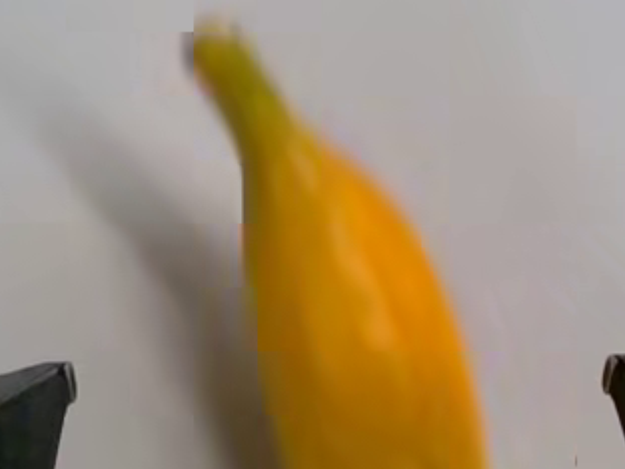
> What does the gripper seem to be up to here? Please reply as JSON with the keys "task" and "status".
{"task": "reaching for a banana", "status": "not yet grasped"}
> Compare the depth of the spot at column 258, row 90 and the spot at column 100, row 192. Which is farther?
The spot at column 100, row 192.
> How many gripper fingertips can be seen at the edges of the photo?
Two gripper fingertips can be seen, one on each side.
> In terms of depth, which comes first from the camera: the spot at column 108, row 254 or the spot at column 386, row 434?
The spot at column 386, row 434.
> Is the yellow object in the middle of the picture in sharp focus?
No, it looks quite blurry.
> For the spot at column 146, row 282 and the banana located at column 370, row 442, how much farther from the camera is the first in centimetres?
4.3cm.
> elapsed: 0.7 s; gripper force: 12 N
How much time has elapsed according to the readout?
0.7 s
